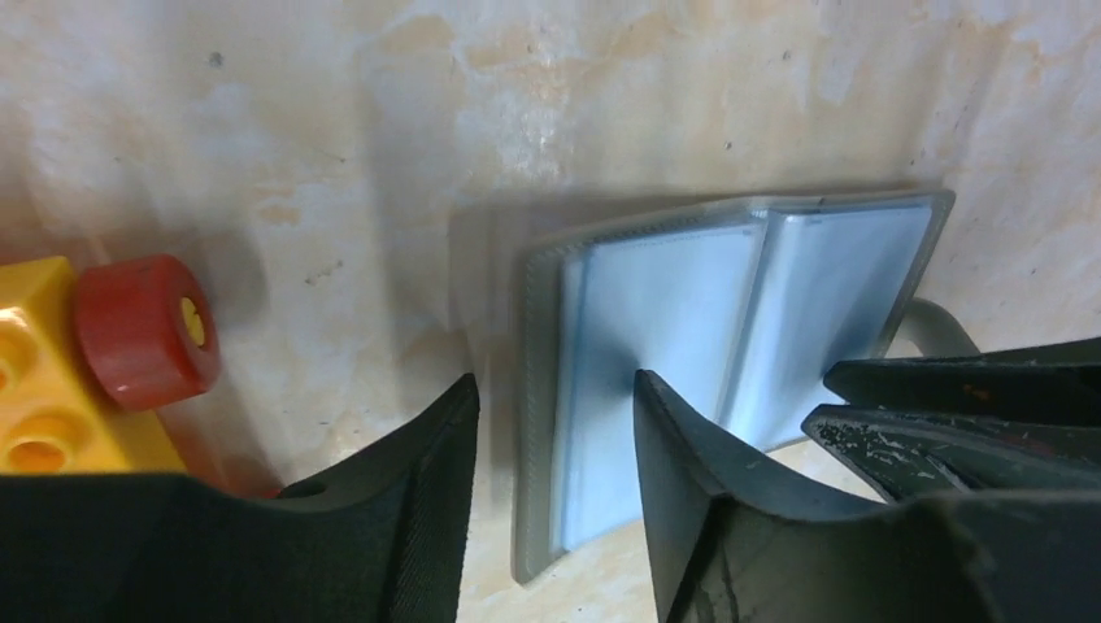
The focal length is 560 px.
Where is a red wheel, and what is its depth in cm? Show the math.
Position in the image: (147, 336)
Edge pixels: (129, 261), (163, 405)
Apparent size = sqrt((163 - 129)**2 + (405 - 261)**2) = 148 px
Actual size ~ 2.6 cm
Depth = focal length * actual size / apparent size = 560 * 2.6 / 148 = 9.8 cm
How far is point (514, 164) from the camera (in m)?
0.129
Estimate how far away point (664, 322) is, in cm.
15.4
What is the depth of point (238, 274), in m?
0.117
